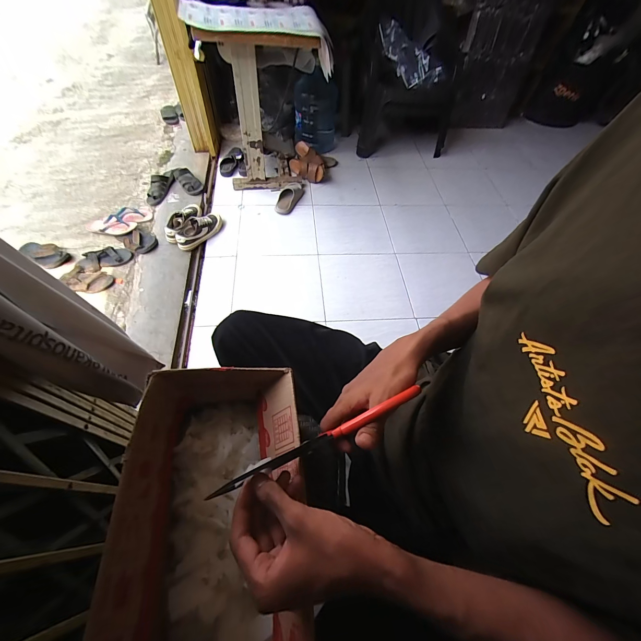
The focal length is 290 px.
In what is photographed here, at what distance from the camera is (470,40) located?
1806mm

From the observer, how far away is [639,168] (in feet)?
0.591

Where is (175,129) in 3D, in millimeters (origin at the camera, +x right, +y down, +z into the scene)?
(-946, -1246, 1919)

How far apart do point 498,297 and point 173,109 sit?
2.469 metres

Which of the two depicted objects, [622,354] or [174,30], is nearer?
[622,354]

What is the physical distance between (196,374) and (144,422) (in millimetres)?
73

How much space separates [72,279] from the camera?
4.097 feet

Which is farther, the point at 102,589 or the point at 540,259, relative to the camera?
the point at 102,589

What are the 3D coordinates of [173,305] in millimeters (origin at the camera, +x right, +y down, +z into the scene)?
(-615, -64, 1226)

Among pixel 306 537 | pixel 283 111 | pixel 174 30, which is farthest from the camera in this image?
pixel 283 111

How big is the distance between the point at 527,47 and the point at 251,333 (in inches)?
103.61

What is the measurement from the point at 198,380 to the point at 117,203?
1.641 metres

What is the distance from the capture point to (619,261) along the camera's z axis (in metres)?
0.164

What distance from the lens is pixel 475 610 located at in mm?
200

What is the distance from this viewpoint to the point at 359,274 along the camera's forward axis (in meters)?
1.393

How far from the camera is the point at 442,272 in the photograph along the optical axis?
1429 millimetres

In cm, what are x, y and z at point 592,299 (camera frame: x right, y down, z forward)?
(16.0, -1.2, 17.3)

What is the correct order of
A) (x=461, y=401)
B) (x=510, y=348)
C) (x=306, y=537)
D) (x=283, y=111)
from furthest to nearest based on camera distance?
(x=283, y=111) > (x=461, y=401) > (x=510, y=348) > (x=306, y=537)

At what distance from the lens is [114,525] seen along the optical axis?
0.272 metres

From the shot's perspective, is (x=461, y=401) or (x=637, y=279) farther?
(x=461, y=401)

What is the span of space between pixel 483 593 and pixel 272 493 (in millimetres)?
172

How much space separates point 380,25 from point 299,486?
2369 mm

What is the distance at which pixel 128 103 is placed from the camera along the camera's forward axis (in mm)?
2064
